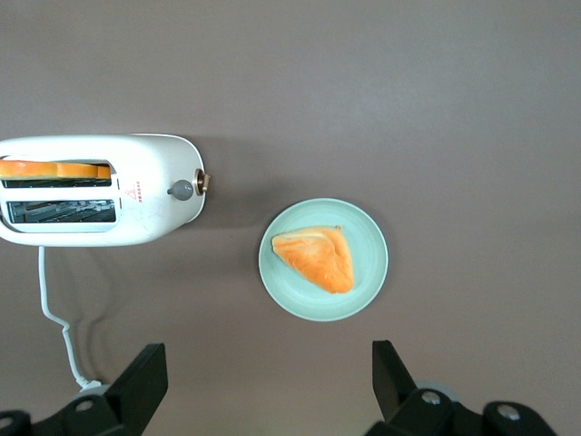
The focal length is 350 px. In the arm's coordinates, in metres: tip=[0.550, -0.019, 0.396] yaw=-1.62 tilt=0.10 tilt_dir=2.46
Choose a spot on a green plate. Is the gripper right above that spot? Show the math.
Green plate: at (295, 294)
Spot straight below the gripper: (303, 202)
Gap right in the picture ≈ -0.014 m
Gap up in the picture ≈ -0.154 m
Picture right, in the arm's axes = (cos(yaw), sin(yaw)) = (cos(-1.62), sin(-1.62)) = (-0.049, -0.999)
Picture up, in the arm's axes = (-sin(yaw), cos(yaw)) = (0.999, -0.049)
Move = gap right × picture right + gap up × picture up = -0.014 × (-0.049, -0.999) + (-0.154) × (0.999, -0.049) = (-0.153, 0.022) m
Target = tip + move = (0.550, -0.019) + (-0.153, 0.022) = (0.397, 0.003) m
Length of the move = √((-0.153)² + 0.022²) = 0.155 m
Lined up (within 0.02 m)? 0.155 ≥ 0.02, so no
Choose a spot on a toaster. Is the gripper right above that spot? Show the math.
Toaster: at (152, 194)
Spot straight below the gripper: (303, 202)
Gap right in the picture ≈ -0.163 m
Gap up in the picture ≈ 0.033 m
Picture right, in the arm's axes = (cos(yaw), sin(yaw)) = (cos(-1.62), sin(-1.62)) = (-0.049, -0.999)
Picture up, in the arm's axes = (-sin(yaw), cos(yaw)) = (0.999, -0.049)
Move = gap right × picture right + gap up × picture up = -0.163 × (-0.049, -0.999) + 0.033 × (0.999, -0.049) = (0.041, 0.161) m
Target = tip + move = (0.550, -0.019) + (0.041, 0.161) = (0.591, 0.142) m
Length of the move = √(0.041² + 0.161²) = 0.166 m
Lined up (within 0.02 m)? 0.166 ≥ 0.02, so no
